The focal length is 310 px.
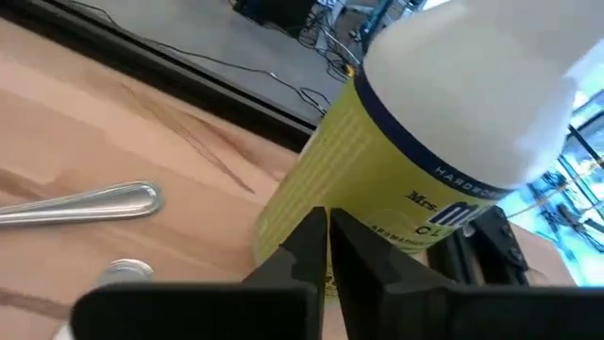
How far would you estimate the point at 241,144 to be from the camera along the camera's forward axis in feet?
0.65

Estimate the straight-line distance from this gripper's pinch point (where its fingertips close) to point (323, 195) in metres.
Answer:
0.01

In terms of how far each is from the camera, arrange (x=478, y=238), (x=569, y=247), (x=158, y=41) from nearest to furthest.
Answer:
(x=478, y=238)
(x=158, y=41)
(x=569, y=247)

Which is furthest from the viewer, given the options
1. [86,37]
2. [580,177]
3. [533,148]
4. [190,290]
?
[580,177]

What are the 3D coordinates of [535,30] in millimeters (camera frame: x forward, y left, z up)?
(79, -61, 36)

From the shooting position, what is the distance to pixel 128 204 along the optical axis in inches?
5.45

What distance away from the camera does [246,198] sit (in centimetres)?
17.0

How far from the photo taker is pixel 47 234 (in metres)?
0.12

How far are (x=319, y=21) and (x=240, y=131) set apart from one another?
2.23 meters

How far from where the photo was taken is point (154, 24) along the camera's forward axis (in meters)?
1.51

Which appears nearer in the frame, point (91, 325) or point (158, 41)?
point (91, 325)

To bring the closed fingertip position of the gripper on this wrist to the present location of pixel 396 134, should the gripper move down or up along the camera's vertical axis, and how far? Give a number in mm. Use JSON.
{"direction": "up", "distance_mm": 29}

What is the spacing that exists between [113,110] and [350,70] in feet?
6.84

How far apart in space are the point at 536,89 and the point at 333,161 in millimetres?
62

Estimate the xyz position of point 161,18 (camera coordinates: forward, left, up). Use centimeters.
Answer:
(156.5, 71.6, 77.1)

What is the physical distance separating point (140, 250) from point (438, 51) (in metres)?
0.13

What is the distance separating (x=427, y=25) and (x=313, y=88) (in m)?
1.75

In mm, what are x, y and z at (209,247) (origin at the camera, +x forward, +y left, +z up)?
(142, 43, -37)

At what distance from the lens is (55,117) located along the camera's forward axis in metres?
0.15

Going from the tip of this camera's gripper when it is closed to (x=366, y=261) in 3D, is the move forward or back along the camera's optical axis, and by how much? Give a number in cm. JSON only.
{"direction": "back", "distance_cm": 4.2}

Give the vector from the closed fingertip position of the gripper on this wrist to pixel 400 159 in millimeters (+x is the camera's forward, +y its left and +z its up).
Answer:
(-16, -20, 21)

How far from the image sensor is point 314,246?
74 mm

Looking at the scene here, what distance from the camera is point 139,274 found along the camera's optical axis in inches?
4.81

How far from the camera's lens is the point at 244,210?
16.4 cm

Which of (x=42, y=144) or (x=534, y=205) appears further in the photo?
(x=534, y=205)

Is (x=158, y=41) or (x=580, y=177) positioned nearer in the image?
(x=158, y=41)

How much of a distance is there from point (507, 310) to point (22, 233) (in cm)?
15.1
